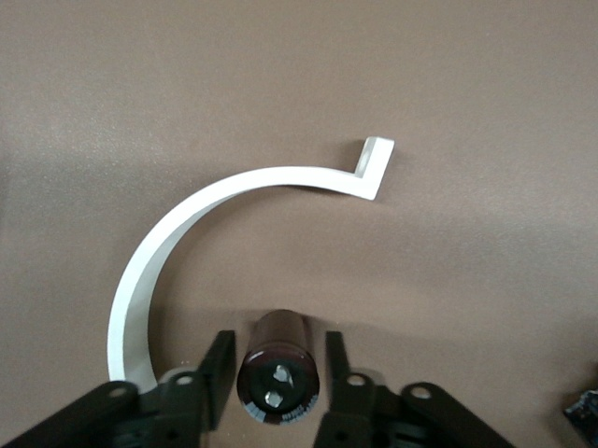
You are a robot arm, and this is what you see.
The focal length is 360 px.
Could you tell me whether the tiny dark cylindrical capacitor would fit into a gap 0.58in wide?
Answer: no
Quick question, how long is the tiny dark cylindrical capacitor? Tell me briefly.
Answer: Maybe 1.9in.
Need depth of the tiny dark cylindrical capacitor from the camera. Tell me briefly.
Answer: Roughly 5.0in.
